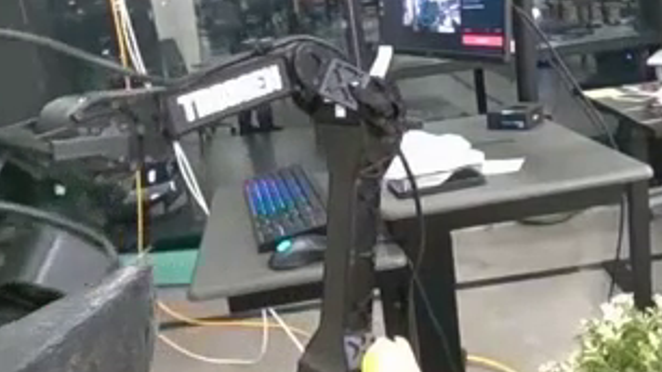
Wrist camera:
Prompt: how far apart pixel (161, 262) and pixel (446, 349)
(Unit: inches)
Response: Approximately 98.7 inches.

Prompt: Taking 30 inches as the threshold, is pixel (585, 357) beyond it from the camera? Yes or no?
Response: No.

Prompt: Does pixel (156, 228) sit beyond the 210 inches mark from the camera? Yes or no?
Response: No.

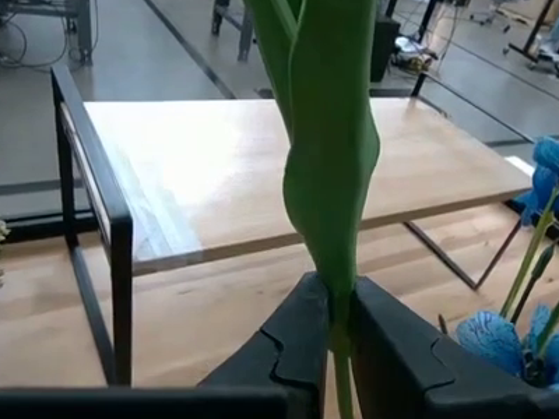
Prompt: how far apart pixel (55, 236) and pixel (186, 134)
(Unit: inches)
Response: Approximately 7.6 inches.

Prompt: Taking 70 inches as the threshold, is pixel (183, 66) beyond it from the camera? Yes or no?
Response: Yes.

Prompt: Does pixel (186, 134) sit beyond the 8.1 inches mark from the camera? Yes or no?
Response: Yes.

